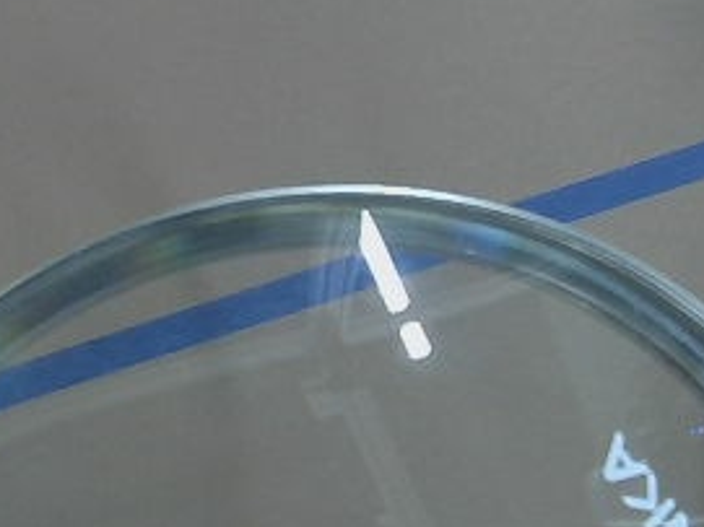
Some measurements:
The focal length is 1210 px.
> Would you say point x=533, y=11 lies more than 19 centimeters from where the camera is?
Yes
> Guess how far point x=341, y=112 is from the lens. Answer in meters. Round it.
It's roughly 0.34 meters from the lens.
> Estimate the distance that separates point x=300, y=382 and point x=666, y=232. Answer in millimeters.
Close to 115 millimeters.
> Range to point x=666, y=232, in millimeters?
It's roughly 346 millimeters from the lens.
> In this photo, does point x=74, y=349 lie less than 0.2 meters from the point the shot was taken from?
No
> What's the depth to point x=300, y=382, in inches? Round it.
Estimated at 12 inches.
